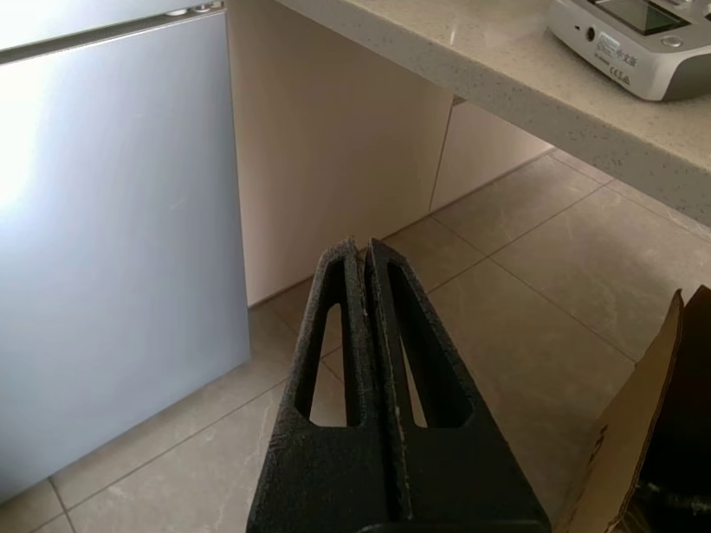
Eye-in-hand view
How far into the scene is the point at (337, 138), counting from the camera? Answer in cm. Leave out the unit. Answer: 115.3
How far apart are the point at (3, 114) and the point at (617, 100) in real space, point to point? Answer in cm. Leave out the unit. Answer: 64.1
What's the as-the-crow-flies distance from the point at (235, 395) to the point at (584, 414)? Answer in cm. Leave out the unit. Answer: 77.2
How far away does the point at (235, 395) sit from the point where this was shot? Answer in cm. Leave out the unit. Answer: 121.7
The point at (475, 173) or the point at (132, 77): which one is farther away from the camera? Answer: point at (475, 173)
